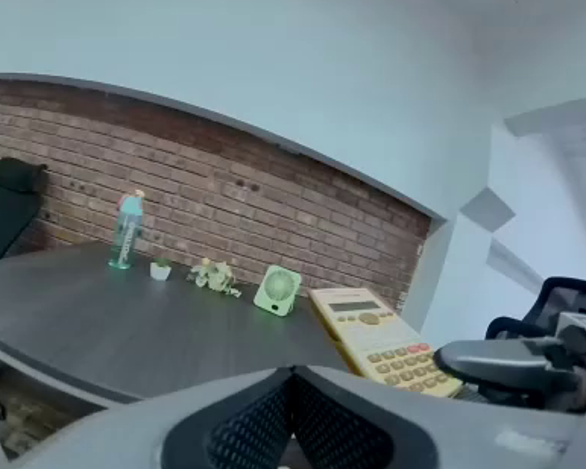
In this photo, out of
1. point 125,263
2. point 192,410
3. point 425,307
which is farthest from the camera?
point 425,307

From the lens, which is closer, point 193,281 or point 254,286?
point 193,281

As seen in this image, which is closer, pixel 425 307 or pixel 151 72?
pixel 151 72

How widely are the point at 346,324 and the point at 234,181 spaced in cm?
99.0

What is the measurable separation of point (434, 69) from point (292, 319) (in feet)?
5.447

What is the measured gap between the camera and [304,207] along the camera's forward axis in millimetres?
1138

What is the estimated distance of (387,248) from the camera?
4.156ft

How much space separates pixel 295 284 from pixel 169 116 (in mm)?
964

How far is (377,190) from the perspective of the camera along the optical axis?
48.43 inches

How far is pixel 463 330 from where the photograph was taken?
1.251m

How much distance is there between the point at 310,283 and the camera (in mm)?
1164

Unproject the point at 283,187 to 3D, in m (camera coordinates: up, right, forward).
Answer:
(0.230, -0.048, 1.109)

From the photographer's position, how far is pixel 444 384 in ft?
0.349

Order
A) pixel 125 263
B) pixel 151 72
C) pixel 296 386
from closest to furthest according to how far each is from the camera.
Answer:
pixel 296 386
pixel 125 263
pixel 151 72

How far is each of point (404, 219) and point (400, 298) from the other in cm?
49.1

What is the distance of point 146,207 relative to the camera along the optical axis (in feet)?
3.152

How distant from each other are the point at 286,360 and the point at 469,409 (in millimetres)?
499

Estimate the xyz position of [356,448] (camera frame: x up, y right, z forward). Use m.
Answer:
(-0.073, 0.021, 0.057)

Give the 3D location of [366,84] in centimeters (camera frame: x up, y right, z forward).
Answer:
(76.9, 36.6, 103.5)

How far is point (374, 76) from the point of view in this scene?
1044 millimetres

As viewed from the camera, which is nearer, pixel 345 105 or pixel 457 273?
pixel 345 105

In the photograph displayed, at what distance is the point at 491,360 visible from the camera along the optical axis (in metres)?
0.099

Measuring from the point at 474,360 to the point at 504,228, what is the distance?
6.362 ft
